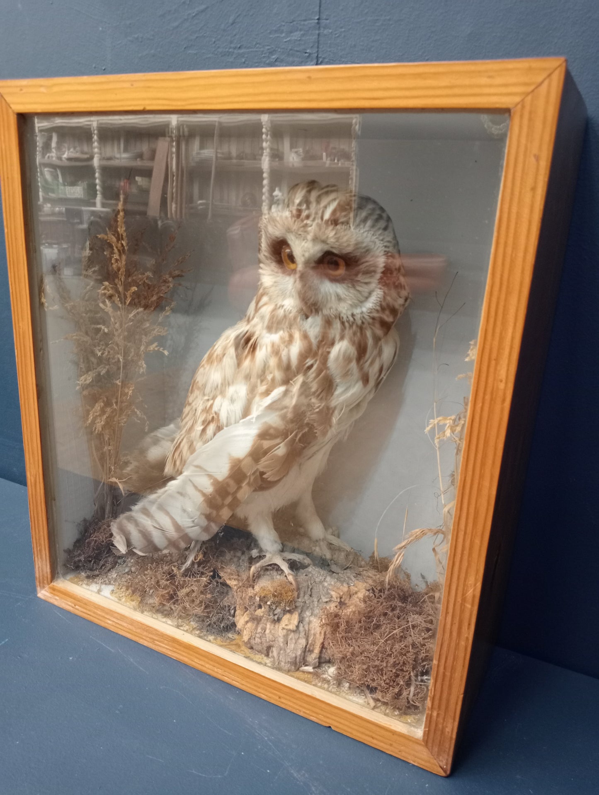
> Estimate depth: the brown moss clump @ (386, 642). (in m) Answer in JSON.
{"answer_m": 0.56}
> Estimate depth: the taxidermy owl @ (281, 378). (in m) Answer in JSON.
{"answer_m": 0.57}
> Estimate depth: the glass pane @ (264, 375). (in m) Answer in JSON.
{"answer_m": 0.57}
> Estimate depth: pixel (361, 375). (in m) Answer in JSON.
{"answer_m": 0.56}
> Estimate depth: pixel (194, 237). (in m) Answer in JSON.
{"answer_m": 0.59}
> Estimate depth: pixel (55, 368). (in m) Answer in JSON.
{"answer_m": 0.66}
